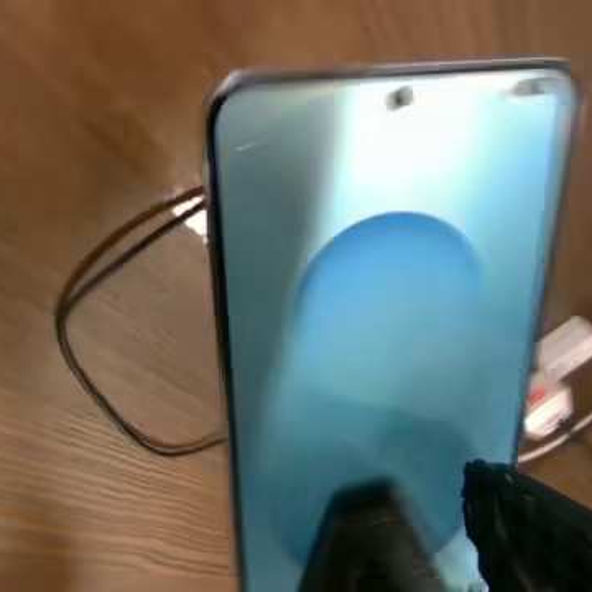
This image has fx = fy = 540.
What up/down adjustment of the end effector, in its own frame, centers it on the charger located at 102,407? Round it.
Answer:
down: 11 centimetres
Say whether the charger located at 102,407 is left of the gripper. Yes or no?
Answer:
yes
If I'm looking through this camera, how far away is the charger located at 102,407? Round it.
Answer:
approx. 30 centimetres
